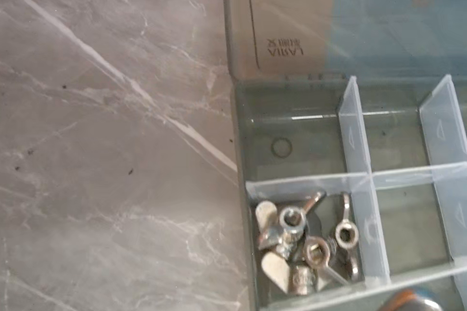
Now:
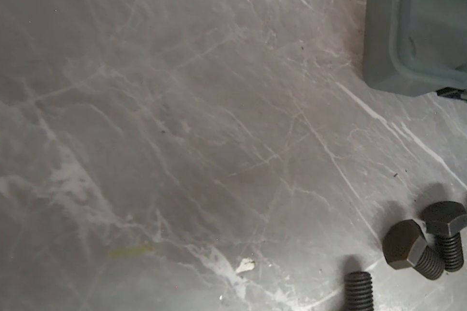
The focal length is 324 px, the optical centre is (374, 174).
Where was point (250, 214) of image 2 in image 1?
out of view
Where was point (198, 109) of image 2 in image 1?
out of view
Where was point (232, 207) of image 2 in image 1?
out of view
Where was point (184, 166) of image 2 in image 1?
out of view
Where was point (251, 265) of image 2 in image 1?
out of view
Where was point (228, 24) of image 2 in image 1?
out of view
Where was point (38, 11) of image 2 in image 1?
out of view
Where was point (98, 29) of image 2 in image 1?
out of view
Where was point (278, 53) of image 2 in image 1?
out of view
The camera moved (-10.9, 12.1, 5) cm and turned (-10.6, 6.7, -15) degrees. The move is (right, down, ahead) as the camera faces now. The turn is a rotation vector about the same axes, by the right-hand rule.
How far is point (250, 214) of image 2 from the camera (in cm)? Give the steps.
In image 1: out of view, so can't triangulate
Depth by eye ≈ 14.6 cm
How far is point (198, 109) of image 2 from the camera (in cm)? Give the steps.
In image 1: out of view, so can't triangulate
Depth by eye ≈ 13.7 cm
